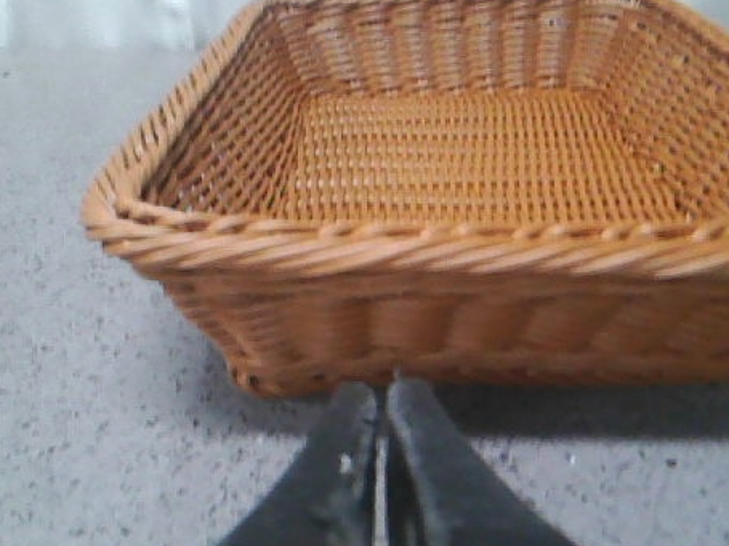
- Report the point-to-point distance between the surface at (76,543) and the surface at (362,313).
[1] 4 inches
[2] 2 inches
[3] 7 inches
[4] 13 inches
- [1]
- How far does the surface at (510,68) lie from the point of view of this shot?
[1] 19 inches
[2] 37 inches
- [1]
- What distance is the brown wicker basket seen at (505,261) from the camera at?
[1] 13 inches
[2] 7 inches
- [2]
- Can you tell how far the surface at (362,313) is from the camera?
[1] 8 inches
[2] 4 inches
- [1]
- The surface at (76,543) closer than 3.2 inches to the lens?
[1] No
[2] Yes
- [1]
